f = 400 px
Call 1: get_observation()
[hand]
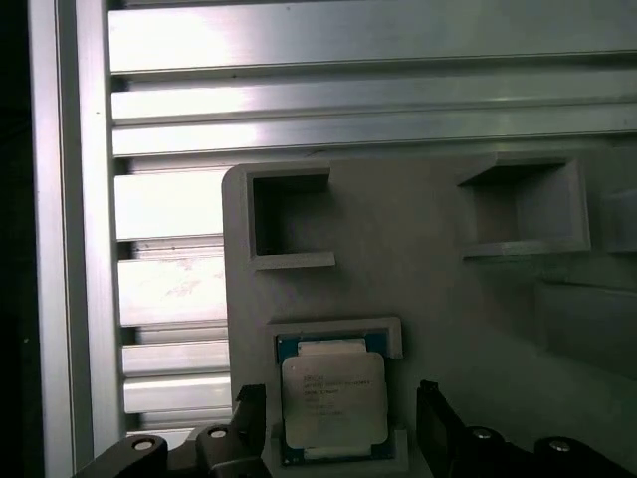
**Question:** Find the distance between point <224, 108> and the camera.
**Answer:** 19 cm

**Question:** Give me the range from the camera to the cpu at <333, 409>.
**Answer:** 16 cm

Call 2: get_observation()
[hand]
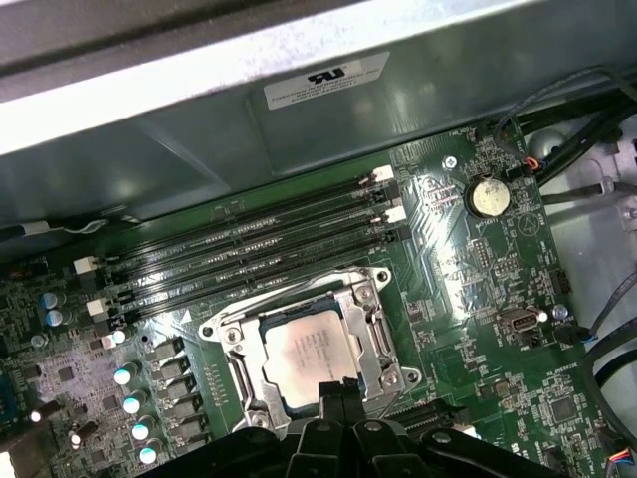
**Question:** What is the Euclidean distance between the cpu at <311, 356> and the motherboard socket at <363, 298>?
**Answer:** 4 cm

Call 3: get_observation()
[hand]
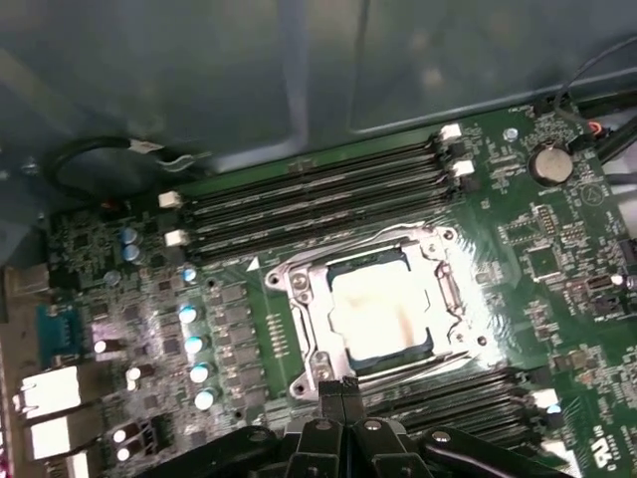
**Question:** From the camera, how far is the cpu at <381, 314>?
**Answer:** 19 cm

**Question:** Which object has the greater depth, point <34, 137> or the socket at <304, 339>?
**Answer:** The socket at <304, 339>

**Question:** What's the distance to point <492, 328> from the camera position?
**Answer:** 20 cm

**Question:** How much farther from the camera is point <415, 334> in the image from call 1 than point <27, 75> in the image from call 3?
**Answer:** 6 cm

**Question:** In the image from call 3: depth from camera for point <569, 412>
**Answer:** 19 cm

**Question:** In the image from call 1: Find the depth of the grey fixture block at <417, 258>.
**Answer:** 18 cm

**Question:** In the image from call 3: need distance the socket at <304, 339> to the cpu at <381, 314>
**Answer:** 4 cm

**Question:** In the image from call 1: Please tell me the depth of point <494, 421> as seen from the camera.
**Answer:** 18 cm

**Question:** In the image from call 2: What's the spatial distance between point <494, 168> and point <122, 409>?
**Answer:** 23 cm

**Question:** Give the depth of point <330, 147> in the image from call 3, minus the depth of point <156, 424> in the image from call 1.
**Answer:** 4 cm

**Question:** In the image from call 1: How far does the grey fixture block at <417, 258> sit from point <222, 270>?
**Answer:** 9 cm

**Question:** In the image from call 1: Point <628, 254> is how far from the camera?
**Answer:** 18 cm

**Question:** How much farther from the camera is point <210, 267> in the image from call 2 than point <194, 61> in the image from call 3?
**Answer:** 7 cm

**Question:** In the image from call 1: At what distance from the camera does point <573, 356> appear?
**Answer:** 16 cm

